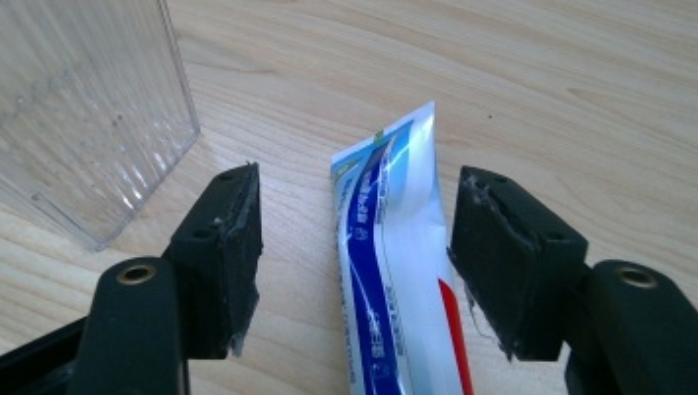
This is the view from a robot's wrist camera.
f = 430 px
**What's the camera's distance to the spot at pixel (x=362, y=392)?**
Approx. 132 millimeters.

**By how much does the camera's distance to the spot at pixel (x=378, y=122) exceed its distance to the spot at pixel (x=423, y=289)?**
Approx. 71 millimeters.

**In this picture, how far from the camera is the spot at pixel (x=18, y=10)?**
Approx. 101 millimeters.

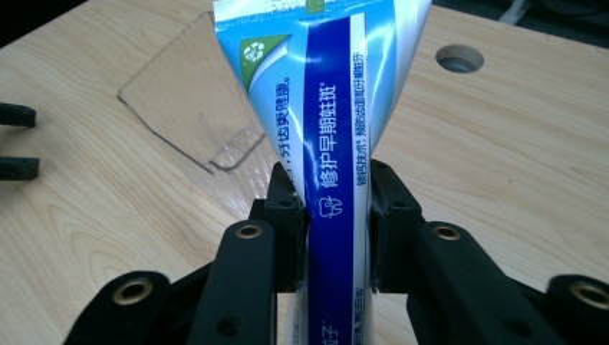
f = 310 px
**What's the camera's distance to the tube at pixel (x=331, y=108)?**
Approx. 78 millimeters.

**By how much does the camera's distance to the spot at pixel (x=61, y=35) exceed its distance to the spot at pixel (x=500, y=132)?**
Approx. 167 millimeters.

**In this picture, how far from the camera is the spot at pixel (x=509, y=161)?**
Approx. 263 millimeters.

